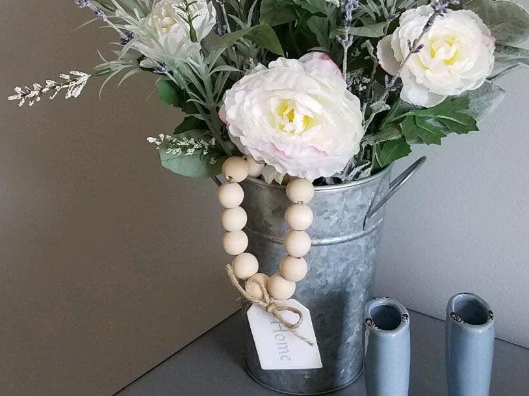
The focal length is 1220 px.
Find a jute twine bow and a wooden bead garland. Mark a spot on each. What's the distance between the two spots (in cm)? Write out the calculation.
Jute twine bow: at (270, 305), depth ≈ 101.0 cm
Wooden bead garland: at (239, 239), depth ≈ 100.0 cm
Gap across the image ≈ 6.1 cm
Depth gap = 101.0 − 100.0 = 1.0 cm
Distance = √(gap across the image² + depth gap²) = √(6.1² + 1.0²) = 6.2 cm
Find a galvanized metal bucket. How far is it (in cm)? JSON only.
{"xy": [326, 272], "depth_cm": 103.7}
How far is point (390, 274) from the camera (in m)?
1.226
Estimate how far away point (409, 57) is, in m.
0.928
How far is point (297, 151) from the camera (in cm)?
91.5
